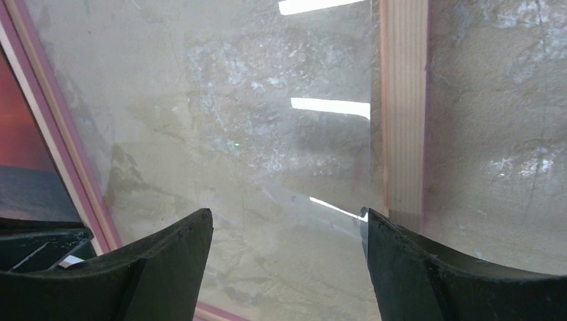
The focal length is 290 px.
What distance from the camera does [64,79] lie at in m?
0.262

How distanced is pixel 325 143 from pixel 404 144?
4.7 cm

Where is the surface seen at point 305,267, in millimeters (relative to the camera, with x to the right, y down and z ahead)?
(13, 75, 212)

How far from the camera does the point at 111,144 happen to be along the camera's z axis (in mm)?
267

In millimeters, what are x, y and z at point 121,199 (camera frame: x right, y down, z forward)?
(-172, 36, 296)

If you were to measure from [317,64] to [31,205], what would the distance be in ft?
1.564

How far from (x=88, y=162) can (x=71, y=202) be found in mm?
86

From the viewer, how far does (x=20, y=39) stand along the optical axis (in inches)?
10.06

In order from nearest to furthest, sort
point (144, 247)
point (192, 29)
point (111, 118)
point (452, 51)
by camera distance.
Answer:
1. point (144, 247)
2. point (452, 51)
3. point (192, 29)
4. point (111, 118)

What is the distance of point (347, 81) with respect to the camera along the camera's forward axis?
14.8 cm

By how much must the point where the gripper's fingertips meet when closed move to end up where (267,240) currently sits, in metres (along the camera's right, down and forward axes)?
(-0.014, 0.031, 0.072)

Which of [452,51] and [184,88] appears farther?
[184,88]

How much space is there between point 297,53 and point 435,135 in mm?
81

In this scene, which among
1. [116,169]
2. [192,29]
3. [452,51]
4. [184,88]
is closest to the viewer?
[452,51]

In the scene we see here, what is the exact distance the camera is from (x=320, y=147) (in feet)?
0.556

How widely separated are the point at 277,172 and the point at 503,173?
121 mm

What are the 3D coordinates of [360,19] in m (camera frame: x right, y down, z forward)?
(0.034, -0.068, 0.135)

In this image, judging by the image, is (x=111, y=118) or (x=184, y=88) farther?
(x=111, y=118)

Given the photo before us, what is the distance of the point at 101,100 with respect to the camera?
249mm

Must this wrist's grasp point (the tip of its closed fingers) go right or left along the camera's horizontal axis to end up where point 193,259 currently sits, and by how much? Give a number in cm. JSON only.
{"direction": "left", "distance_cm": 3.7}

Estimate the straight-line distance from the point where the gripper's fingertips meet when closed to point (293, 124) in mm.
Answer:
55

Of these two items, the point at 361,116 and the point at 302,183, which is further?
the point at 302,183

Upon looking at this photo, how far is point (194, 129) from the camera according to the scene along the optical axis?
0.211 m

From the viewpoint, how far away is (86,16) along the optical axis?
21.7 cm

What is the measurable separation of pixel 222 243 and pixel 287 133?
125mm

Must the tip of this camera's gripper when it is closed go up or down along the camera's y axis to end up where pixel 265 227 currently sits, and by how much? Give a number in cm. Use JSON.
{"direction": "down", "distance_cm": 2.1}

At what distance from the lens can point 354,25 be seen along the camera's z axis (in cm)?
13.7
